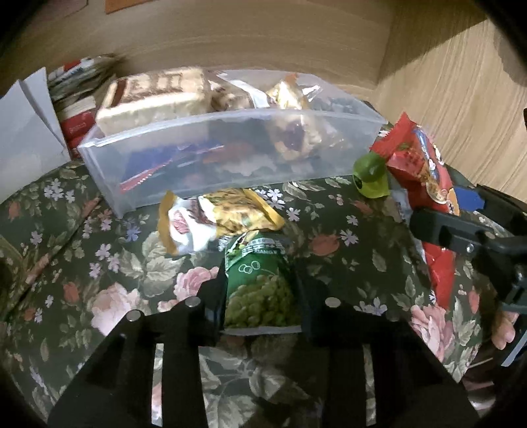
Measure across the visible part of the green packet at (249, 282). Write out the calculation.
Actual size ≈ 2.9 cm
Edges: (227, 284), (290, 281)
Size in the image = √((290 - 227)² + (284 - 281)²) = 63 px
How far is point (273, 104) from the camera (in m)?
0.14
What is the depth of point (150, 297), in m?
0.10
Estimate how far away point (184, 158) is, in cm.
12.6
